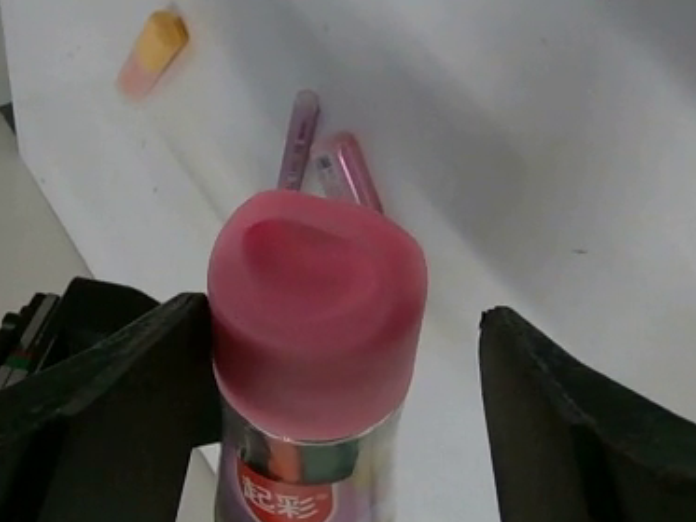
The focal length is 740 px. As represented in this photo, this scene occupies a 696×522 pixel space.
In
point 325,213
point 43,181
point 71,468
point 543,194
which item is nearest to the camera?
point 71,468

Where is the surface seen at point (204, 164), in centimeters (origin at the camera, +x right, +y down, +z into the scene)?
(-9.2, -6.2, 47.2)

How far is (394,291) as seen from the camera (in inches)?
5.32

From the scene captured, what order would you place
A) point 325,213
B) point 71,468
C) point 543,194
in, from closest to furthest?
1. point 71,468
2. point 325,213
3. point 543,194

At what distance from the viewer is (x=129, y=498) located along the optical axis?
96 mm

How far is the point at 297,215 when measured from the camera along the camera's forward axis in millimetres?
141

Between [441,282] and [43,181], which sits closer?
[441,282]

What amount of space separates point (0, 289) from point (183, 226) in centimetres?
35.5

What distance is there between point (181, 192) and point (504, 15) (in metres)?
0.33

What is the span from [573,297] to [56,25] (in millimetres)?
497

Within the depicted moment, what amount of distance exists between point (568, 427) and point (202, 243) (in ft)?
1.52

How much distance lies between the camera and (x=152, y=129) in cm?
51.6

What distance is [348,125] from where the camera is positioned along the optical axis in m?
0.33

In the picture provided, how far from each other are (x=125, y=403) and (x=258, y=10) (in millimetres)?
291

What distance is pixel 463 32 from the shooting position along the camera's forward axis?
0.25 metres

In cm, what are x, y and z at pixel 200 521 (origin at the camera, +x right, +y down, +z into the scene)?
(-14.4, 25.5, 73.3)

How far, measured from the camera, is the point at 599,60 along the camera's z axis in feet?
0.71

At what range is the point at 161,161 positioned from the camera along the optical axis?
528 mm

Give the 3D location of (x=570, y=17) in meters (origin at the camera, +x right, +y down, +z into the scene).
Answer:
(0.068, -0.074, 0.218)

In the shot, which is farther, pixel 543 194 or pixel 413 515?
pixel 413 515

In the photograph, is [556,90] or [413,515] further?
[413,515]

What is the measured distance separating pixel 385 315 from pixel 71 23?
0.52 m

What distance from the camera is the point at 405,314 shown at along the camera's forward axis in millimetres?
135
